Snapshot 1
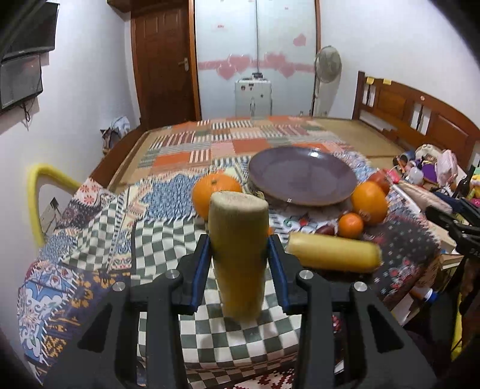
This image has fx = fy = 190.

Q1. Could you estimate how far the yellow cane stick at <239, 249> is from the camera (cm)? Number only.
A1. 10.2

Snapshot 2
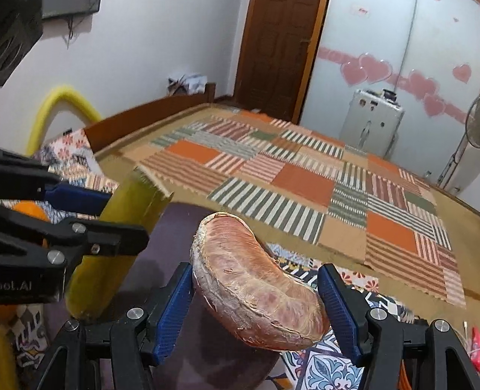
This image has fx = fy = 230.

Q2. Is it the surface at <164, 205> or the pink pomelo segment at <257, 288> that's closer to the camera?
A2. pink pomelo segment at <257, 288>

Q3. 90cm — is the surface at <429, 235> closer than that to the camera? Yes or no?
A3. Yes.

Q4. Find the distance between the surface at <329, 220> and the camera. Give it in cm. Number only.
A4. 57.1

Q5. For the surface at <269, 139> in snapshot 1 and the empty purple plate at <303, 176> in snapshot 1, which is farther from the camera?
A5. surface at <269, 139> in snapshot 1

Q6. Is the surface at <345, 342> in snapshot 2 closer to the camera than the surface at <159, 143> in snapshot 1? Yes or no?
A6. Yes.

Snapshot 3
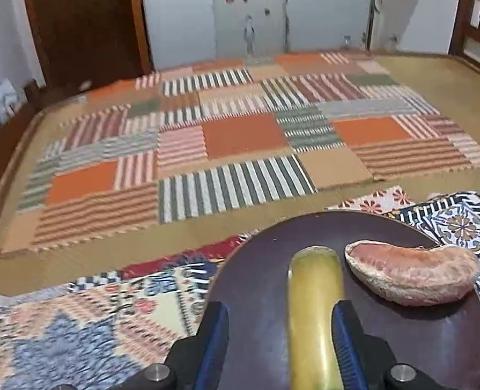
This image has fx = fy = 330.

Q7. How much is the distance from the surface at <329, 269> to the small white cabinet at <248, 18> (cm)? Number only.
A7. 157.2

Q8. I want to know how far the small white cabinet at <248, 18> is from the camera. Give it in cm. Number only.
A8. 147.0

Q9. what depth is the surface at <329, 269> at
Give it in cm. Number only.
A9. 19.7

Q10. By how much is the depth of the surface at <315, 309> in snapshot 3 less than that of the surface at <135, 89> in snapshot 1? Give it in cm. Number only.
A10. 187.6

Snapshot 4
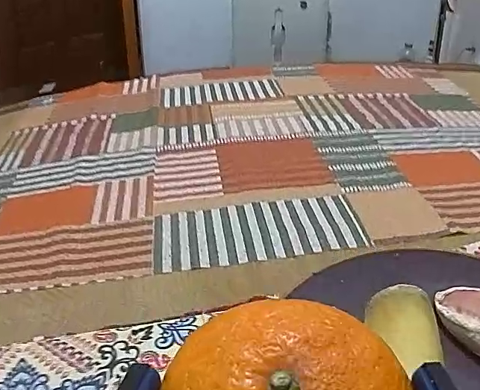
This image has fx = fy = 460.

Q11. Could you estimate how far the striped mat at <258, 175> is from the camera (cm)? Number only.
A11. 75.1

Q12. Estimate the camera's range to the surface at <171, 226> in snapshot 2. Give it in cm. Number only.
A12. 21.0

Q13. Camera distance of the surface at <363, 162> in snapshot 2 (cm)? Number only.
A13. 93.5

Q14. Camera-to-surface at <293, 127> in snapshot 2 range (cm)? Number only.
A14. 111.9

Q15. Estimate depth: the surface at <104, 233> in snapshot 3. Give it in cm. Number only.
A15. 56.6

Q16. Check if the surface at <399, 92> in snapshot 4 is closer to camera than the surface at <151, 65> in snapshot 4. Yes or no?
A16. Yes.

